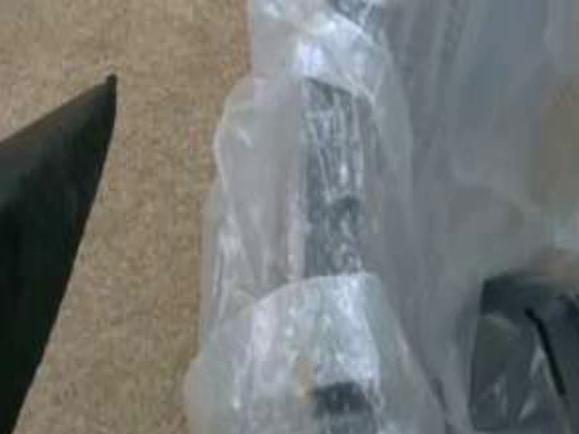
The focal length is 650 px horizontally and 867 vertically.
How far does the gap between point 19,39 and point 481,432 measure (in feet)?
1.019

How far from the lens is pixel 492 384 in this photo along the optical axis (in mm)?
314

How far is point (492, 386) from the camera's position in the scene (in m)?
0.314

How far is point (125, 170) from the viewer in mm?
368

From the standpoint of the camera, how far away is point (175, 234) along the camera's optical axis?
35.6cm

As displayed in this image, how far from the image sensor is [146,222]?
0.358m

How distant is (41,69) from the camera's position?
0.390 meters

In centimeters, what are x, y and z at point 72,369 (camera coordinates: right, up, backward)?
(-10.6, -5.6, -33.3)

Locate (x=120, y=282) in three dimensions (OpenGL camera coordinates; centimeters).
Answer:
(-8.7, -2.5, -34.7)

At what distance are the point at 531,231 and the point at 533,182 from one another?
1.10 inches

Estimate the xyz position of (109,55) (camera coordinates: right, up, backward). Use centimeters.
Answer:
(-10.8, 7.4, -39.5)

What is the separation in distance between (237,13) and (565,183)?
222mm

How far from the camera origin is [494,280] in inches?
12.40

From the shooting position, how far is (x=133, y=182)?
0.366 meters

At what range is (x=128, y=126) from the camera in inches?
14.87
